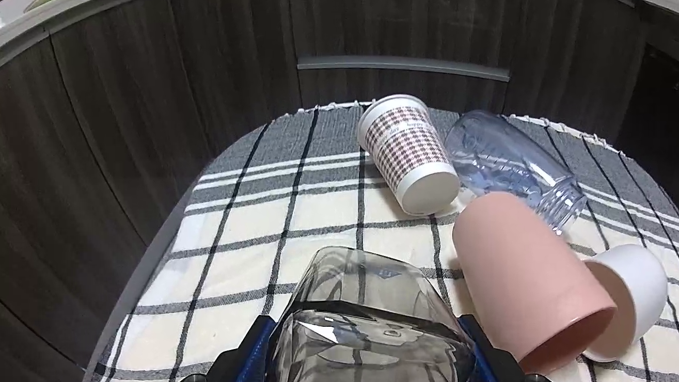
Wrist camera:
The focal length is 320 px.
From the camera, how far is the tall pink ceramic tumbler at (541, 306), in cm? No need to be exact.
I'd estimate 13 centimeters.
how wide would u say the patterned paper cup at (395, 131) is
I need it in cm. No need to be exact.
Around 6 centimeters, I'd say.
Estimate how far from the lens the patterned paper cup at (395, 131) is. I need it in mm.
252 millimeters or so.
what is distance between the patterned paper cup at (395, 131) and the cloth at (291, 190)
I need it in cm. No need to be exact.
The distance is about 11 centimeters.
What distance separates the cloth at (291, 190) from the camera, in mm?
291 millimeters from the camera.
